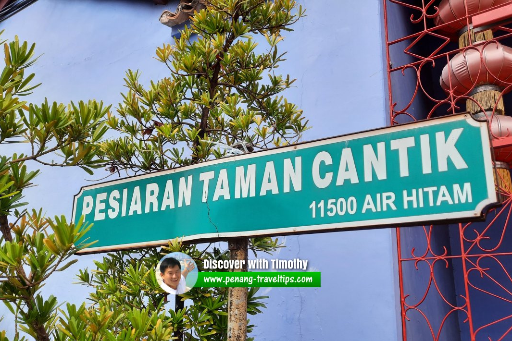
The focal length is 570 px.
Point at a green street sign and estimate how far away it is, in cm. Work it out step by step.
Pixel: (304, 188)
Edge pixels: (73, 217), (491, 162)
Apparent span = √((491 − 73)² + (217 − 162)²) = 422 px
Physical span ≈ 94.5 cm
Depth = focal length × physical span ÷ apparent span = 570 × 94.5 ÷ 422 = 127.6 cm
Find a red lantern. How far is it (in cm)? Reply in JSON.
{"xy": [482, 68], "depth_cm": 252.6}
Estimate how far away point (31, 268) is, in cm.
111.2
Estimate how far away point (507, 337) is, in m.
3.378
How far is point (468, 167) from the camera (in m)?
1.125
